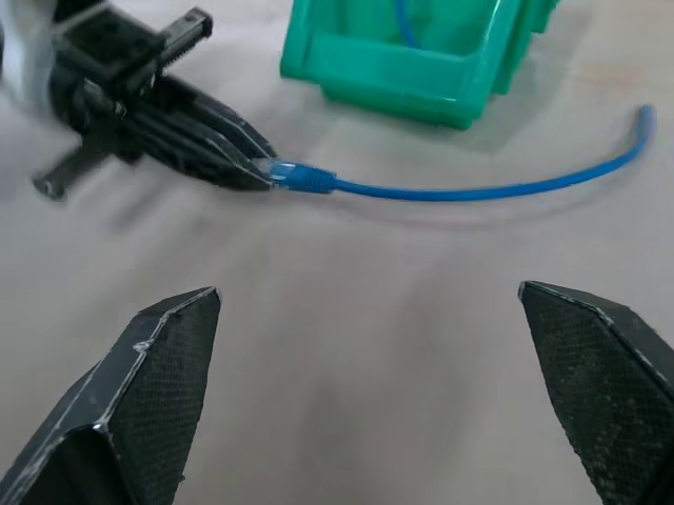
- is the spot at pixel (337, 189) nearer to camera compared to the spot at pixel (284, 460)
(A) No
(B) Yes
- A
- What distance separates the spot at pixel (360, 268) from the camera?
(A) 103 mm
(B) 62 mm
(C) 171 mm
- C
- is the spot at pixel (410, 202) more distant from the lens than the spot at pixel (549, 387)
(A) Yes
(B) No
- A
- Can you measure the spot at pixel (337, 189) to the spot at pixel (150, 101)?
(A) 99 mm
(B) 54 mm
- A
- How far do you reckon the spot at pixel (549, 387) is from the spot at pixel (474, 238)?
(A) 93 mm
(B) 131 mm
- A
